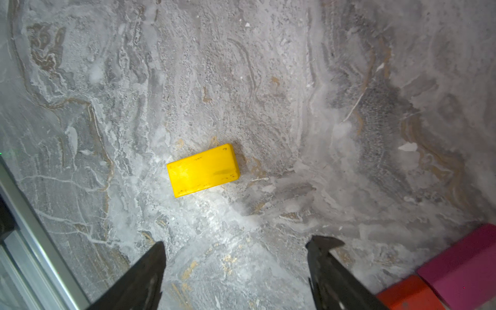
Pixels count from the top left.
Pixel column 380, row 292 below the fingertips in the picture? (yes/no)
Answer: yes
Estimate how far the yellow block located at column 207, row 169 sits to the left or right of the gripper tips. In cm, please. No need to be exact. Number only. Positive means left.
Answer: 3
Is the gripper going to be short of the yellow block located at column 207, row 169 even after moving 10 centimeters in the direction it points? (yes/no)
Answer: no
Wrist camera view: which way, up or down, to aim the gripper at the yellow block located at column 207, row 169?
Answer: up
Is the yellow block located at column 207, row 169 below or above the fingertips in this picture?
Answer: above
